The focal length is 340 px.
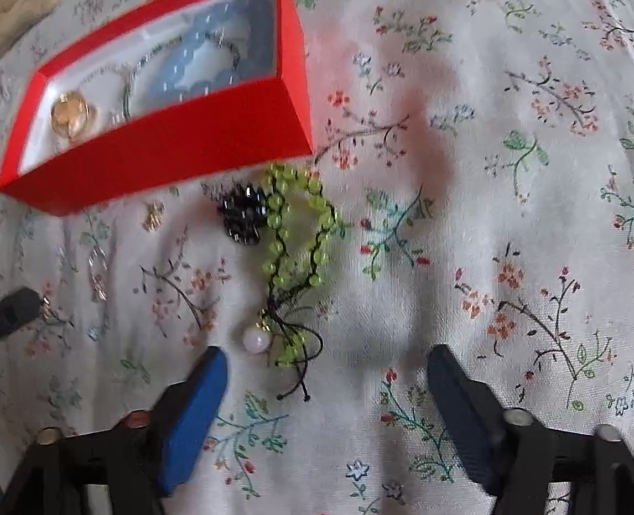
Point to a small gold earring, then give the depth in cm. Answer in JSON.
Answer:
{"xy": [154, 214], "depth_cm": 16.3}

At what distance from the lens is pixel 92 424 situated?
0.15 metres

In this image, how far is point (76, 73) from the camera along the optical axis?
15.6cm

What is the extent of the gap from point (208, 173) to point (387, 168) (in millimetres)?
86

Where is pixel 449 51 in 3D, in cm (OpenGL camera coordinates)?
(6.9, 10.9, -14.6)

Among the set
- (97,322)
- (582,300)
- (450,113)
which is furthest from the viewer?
(97,322)

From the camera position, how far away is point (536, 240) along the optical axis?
0.396ft

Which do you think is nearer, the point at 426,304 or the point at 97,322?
the point at 426,304

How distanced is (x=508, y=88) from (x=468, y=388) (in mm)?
143

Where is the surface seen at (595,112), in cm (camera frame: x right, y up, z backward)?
(14.6, 7.8, -12.3)

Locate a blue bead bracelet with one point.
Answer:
(211, 56)

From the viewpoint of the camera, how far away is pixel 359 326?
133 millimetres

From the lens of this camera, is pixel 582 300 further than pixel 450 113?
No

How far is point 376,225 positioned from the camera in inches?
5.45

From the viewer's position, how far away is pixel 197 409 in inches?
3.29

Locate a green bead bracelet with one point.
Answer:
(296, 233)

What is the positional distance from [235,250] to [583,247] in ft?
0.51

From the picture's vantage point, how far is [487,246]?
0.411 ft

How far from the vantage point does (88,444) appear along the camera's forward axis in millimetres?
62

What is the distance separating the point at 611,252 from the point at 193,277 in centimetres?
19.5

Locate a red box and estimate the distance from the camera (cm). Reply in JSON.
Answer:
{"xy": [172, 149], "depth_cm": 13.4}
